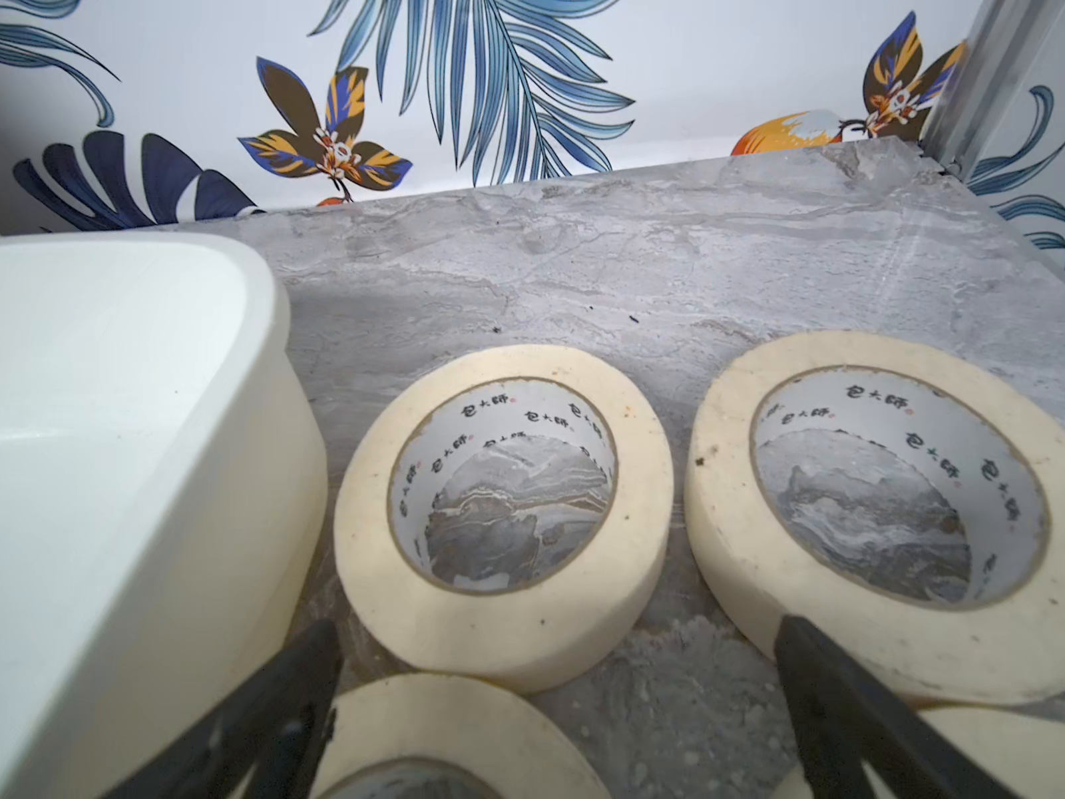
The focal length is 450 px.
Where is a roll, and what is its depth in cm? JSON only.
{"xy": [520, 636], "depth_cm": 12.1}
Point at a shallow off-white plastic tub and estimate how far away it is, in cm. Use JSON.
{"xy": [99, 442], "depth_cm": 23.1}
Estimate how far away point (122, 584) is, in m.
0.082
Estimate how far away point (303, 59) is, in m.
0.346
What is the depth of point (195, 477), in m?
0.099
